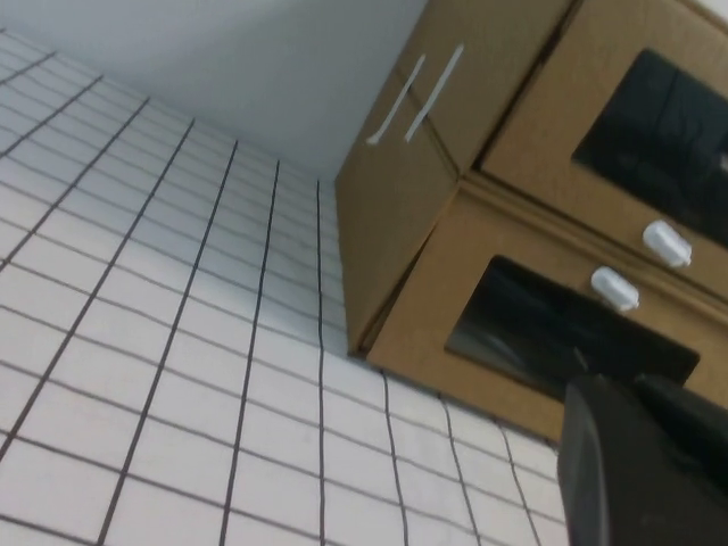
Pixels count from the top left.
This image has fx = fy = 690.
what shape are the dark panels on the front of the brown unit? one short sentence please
they're rectangular.
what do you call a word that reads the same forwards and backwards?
a palindrome
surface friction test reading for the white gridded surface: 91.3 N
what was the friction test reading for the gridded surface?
91.3 N
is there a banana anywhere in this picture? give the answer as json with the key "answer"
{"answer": "no"}
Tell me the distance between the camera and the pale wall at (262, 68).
67.9 cm
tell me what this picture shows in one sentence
a tilted view of a brown cabinet-like unit with dark panels and white handles on a white surface with a black grid, with part of a dark gripper at the lower right.
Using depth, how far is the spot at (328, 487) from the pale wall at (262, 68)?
46.6 cm
